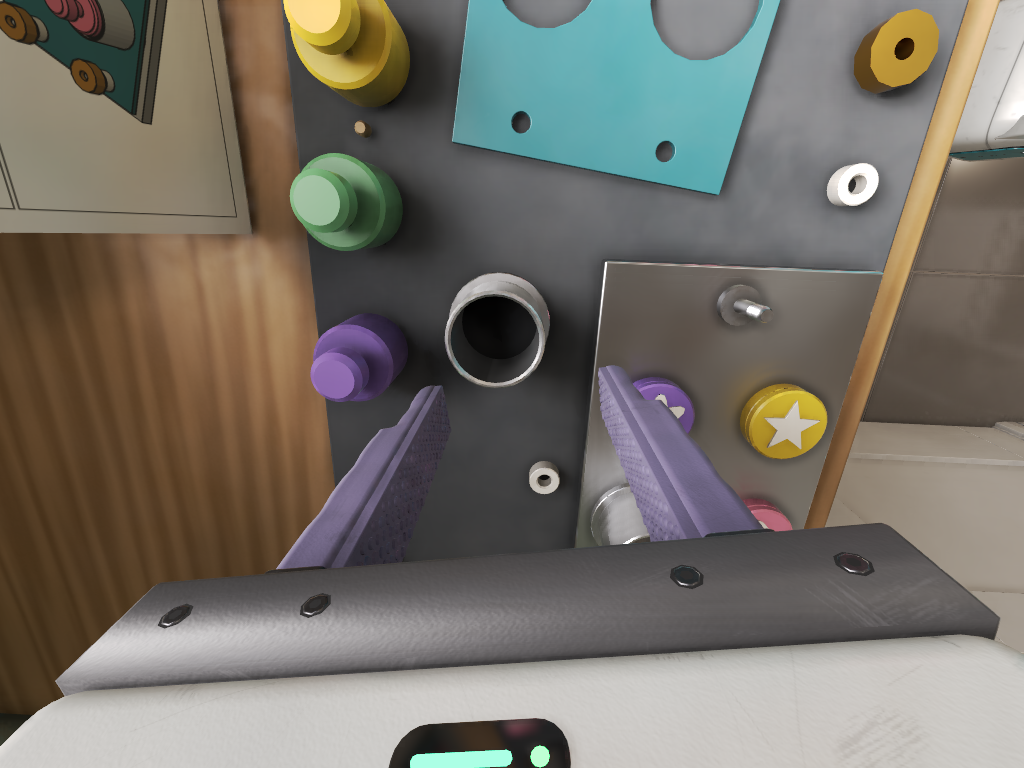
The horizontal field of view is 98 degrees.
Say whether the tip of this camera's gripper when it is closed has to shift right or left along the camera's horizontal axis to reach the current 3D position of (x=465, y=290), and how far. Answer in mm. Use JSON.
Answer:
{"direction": "left", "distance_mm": 32}

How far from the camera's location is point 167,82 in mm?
213

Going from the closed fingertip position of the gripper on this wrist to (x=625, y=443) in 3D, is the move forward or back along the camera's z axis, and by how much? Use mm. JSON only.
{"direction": "back", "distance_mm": 60}

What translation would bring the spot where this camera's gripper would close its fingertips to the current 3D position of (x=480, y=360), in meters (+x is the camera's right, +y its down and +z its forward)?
(-0.024, -0.021, 0.053)

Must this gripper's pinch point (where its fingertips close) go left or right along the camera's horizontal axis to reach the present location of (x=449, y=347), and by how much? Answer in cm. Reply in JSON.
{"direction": "left", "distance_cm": 3.7}

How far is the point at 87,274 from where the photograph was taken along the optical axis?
0.276 metres

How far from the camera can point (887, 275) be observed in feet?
0.862

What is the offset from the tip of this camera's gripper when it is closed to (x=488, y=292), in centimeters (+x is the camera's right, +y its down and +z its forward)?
(-1.6, -5.2, 0.7)

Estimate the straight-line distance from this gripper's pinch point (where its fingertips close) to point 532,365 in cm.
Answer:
2.7

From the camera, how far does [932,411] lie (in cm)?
120.0

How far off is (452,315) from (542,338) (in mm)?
46

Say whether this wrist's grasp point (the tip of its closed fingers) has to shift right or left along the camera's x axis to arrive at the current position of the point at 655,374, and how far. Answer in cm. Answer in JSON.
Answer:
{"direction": "right", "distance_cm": 8.0}

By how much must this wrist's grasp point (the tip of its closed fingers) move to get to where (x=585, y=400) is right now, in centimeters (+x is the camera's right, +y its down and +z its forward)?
(4.2, 0.3, 7.4)

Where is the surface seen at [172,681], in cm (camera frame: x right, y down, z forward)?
(-4.8, 4.2, 6.3)

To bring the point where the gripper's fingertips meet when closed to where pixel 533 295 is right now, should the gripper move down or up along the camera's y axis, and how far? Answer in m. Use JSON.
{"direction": "up", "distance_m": 0.059}

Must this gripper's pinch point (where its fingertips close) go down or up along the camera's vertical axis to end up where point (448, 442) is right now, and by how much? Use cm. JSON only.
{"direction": "down", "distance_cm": 3.1}

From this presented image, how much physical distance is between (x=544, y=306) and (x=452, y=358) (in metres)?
0.066

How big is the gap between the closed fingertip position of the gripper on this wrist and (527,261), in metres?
0.091

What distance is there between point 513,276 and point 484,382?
0.216ft

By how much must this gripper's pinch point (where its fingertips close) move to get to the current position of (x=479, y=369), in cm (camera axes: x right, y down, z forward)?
(-2.3, -1.6, 3.8)
